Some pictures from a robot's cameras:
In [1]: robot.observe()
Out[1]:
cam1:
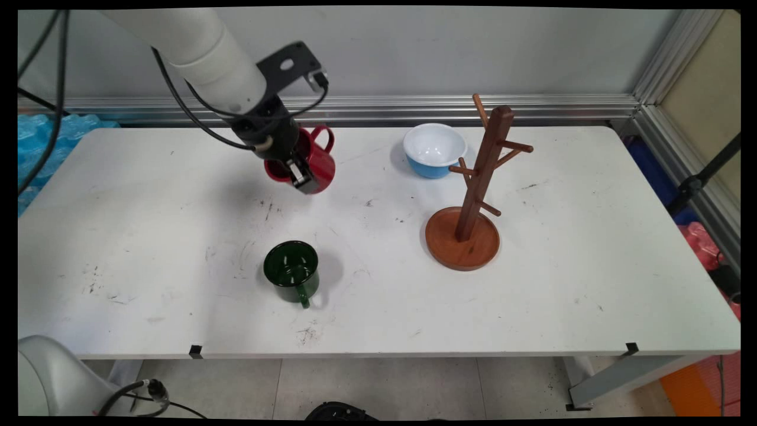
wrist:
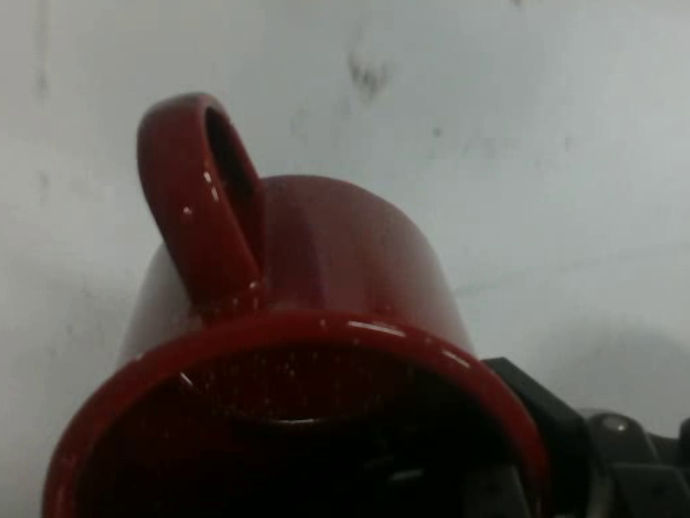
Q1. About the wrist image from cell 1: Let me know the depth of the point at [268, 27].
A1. 0.367 meters

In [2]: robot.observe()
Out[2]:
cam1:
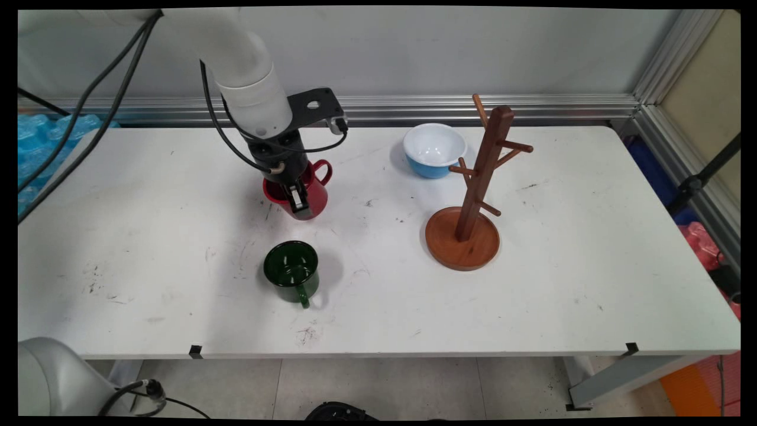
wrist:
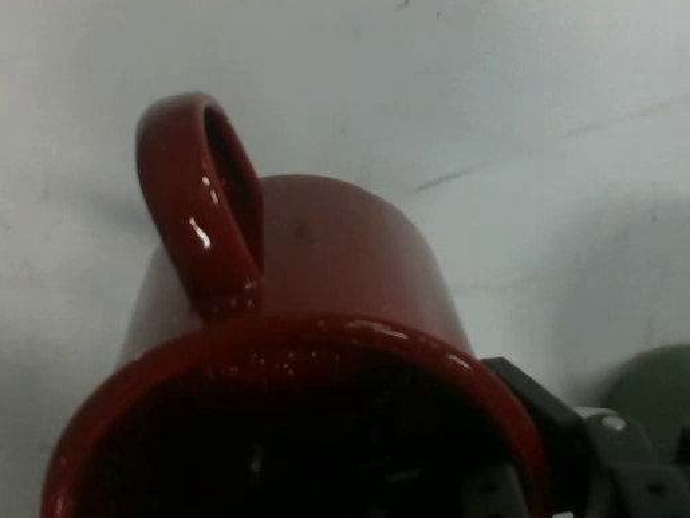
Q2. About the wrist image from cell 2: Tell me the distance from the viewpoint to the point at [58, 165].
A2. 0.300 meters

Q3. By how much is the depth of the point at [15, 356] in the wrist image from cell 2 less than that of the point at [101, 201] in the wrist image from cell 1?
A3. 0.054 meters

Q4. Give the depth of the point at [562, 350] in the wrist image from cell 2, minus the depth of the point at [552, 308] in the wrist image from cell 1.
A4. -0.049 meters

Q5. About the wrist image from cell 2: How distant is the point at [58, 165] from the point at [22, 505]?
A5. 0.136 meters

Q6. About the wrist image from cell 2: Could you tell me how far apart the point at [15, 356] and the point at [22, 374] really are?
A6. 0.007 meters

